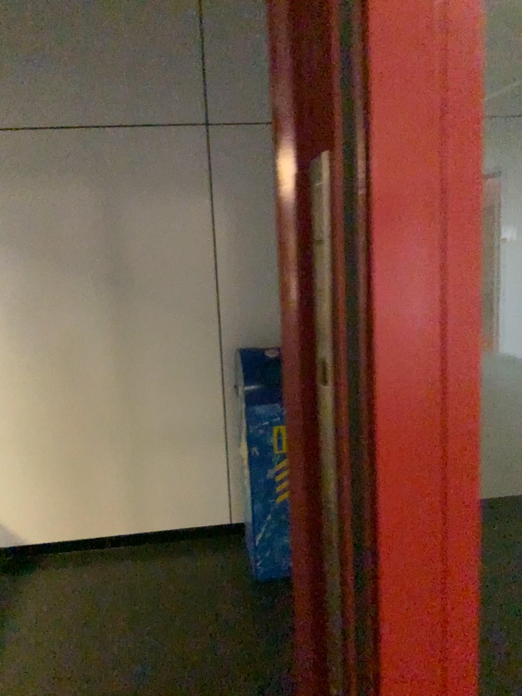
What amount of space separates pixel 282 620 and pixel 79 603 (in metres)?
0.92

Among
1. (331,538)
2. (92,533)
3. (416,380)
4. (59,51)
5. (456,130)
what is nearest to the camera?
(456,130)

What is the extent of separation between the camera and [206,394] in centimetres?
303

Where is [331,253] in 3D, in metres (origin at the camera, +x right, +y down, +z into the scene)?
(0.04, -0.05, 0.30)

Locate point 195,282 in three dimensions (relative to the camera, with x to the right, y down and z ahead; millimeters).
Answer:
(-325, -292, 2945)

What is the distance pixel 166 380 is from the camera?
300cm

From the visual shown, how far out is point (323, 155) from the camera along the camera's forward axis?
0.94ft

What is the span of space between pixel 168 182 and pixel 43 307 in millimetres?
876

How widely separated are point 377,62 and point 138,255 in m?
2.73

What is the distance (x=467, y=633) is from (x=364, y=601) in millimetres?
57

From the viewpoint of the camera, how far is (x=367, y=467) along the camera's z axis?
296 mm

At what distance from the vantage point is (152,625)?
7.86 ft

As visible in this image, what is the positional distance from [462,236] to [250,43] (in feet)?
9.38

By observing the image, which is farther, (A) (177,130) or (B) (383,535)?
(A) (177,130)

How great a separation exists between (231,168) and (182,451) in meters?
1.48

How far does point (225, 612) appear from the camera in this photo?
2.46 meters

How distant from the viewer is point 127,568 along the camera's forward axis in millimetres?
2863

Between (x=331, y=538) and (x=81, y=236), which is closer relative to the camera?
(x=331, y=538)

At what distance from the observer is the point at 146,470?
10.0ft

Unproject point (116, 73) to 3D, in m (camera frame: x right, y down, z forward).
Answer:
(-0.68, -1.27, 2.76)

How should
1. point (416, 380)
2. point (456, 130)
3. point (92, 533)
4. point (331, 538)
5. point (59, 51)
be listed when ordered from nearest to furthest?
point (456, 130) → point (416, 380) → point (331, 538) → point (59, 51) → point (92, 533)

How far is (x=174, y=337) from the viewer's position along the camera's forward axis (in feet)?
9.75
